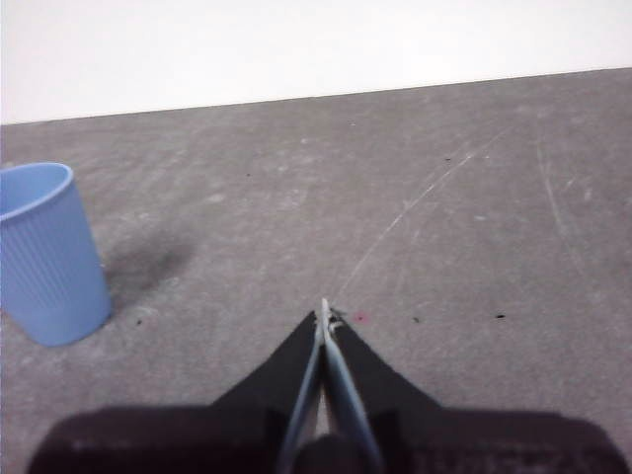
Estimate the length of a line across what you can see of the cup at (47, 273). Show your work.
Actual size ≈ 12.5 cm
Endpoints: (20, 166), (66, 344)
Size in the image = √((66 − 20)² + (344 − 166)²) = 184 px
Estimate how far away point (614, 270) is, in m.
0.306
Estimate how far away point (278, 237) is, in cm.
39.2
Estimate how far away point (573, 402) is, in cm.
22.9
